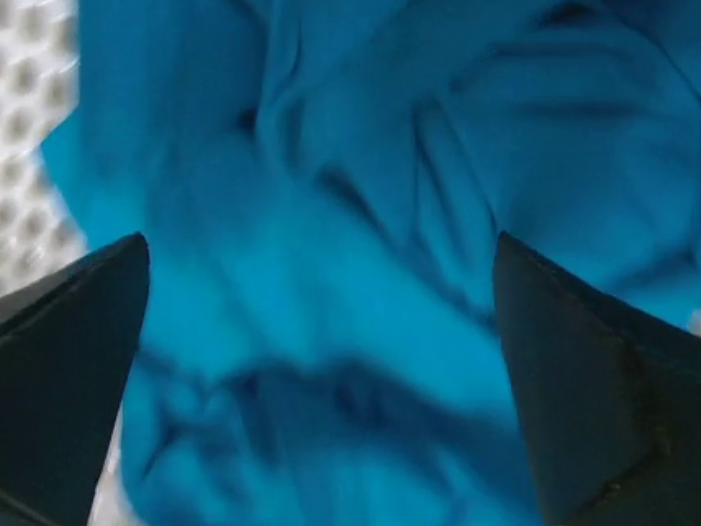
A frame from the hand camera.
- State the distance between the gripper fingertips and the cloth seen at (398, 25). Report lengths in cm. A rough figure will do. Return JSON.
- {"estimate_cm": 5}
